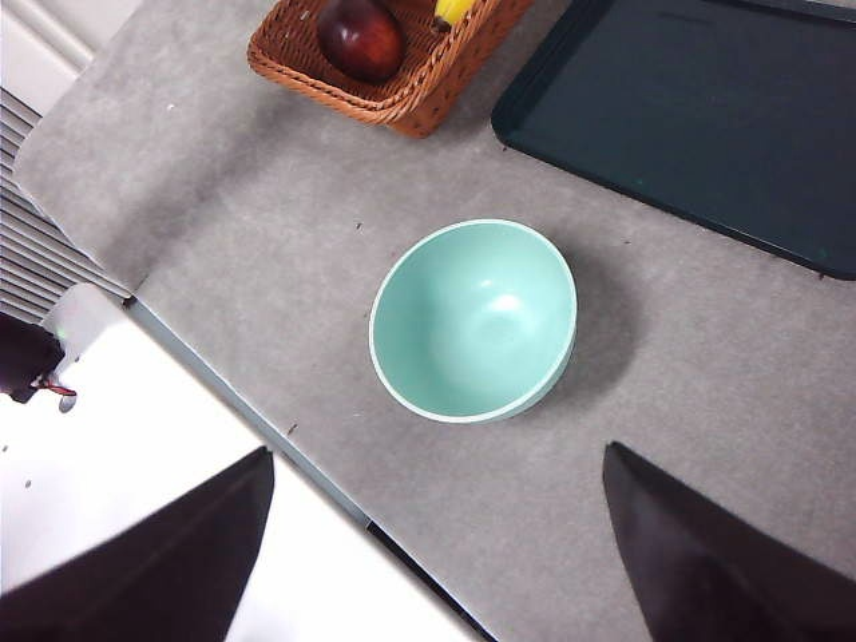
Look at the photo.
Operator: Need to align with the plum at (359, 36): what's my horizontal and vertical correction?
Robot: 6.0 cm left / 10.6 cm up
Operator: How far forward, along the gripper's axis, is the plum at (359, 36) from the tips of the jaws?
Robot: ~40.1 cm
Operator: With respect to the gripper, is the teal bowl at (471, 321) located on the left or on the right?
Robot: right
Operator: What's the forward offset of the teal bowl at (471, 321) from the fingertips along the tool axis?
Robot: ~24.5 cm
